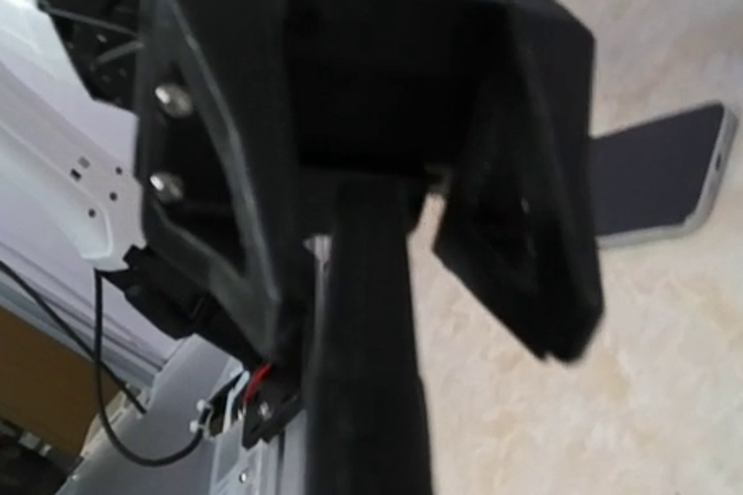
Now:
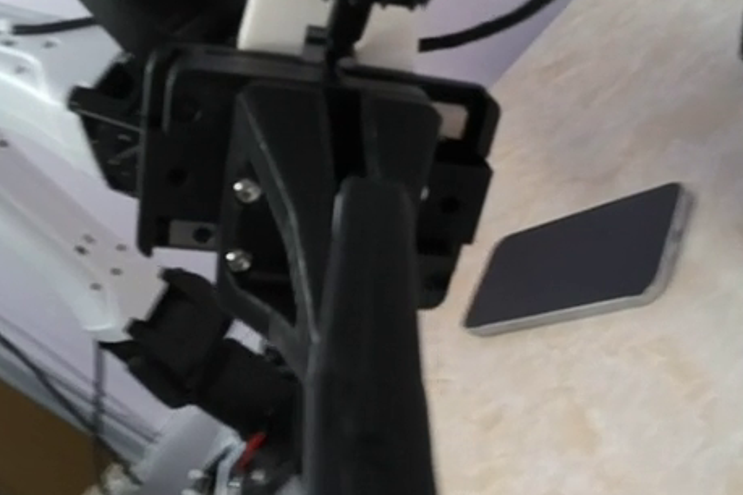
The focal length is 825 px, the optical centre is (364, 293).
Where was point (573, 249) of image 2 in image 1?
[602, 174]
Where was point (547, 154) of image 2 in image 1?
hidden
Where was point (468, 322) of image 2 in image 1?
hidden
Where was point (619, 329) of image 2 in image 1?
[652, 263]
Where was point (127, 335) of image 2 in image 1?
[126, 264]
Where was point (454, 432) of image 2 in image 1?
[469, 370]
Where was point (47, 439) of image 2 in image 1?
[58, 362]
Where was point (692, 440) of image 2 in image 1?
[734, 393]
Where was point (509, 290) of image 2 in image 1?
hidden
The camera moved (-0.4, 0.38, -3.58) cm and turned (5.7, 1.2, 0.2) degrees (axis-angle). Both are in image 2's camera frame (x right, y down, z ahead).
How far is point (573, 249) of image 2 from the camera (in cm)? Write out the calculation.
Match in image 1: (602, 174)
Lens distortion: small
Without the rotation = (602, 174) rotated by (-5.7, -1.2, -0.2) degrees = (581, 257)
Shift in x = 581 − 573 = 8 px, too small to triangulate
Estimated depth ≈ 43.5 cm
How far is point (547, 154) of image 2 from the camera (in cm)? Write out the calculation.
Match in image 1: hidden, so can't triangulate
Estimated depth ≈ 55.3 cm
